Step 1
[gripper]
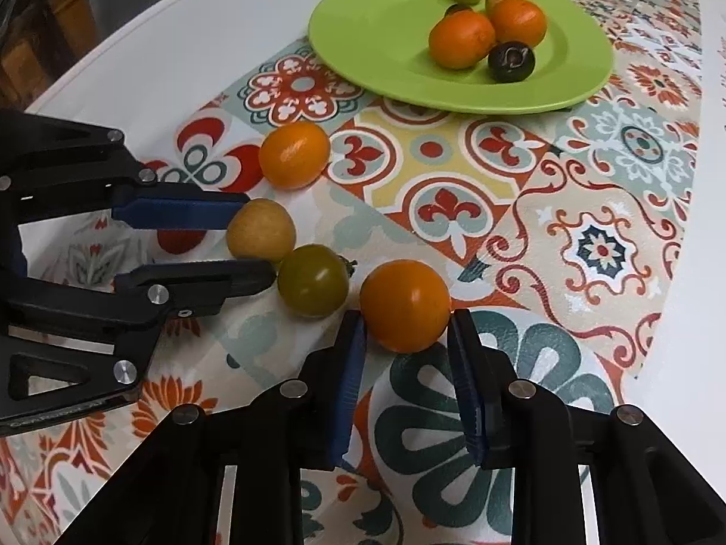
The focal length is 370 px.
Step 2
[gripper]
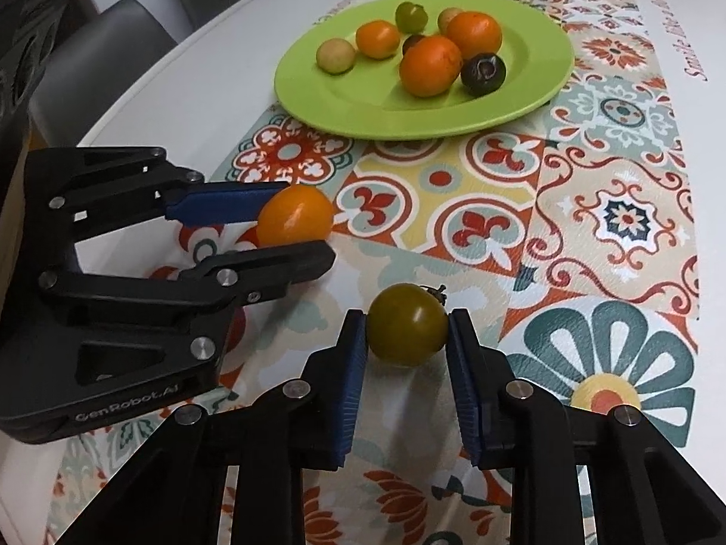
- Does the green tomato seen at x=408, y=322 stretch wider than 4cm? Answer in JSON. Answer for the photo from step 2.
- {"estimate": false}
